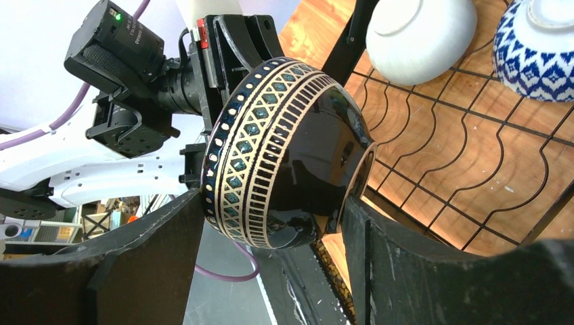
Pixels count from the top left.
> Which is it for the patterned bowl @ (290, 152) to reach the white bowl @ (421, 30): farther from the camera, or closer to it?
farther
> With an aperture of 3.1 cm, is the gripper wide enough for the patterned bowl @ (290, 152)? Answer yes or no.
no
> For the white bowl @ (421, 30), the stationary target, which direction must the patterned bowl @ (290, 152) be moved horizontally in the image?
right
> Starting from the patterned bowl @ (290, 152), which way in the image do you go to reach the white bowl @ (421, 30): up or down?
up
